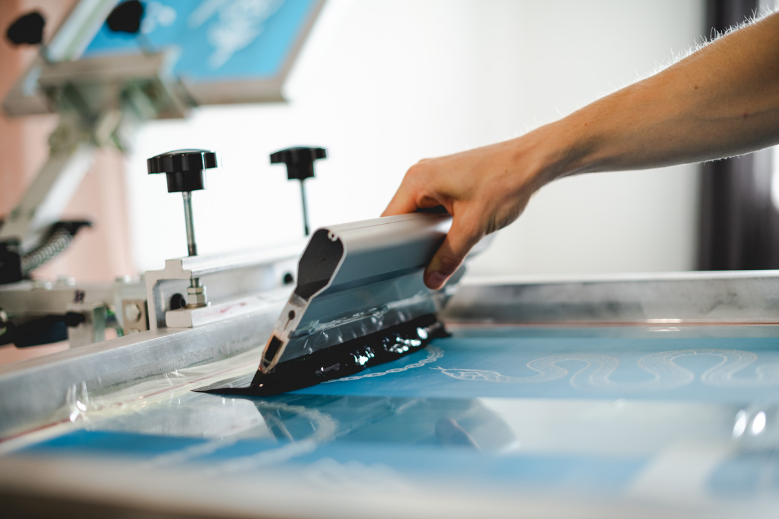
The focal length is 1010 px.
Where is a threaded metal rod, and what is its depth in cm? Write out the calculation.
Location: (189, 223)
Opposite edges: (185, 191), (192, 255)
Apparent span = sqrt((192 - 185)^2 + (255 - 191)^2) = 64 px
Physical span ≈ 4.8 cm
Depth = focal length * physical span / apparent span = 1010 * 4.8 / 64 = 75.8 cm
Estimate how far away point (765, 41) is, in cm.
71.7
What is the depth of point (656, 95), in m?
0.75
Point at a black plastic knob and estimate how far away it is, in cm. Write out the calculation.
Location: (184, 168)
Opposite edges: (148, 170), (218, 165)
Apparent span = sqrt((218 - 148)^2 + (170 - 165)^2) = 70 px
Physical span ≈ 5.0 cm
Depth = focal length * physical span / apparent span = 1010 * 5.0 / 70 = 72.1 cm
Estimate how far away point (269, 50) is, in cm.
101.9
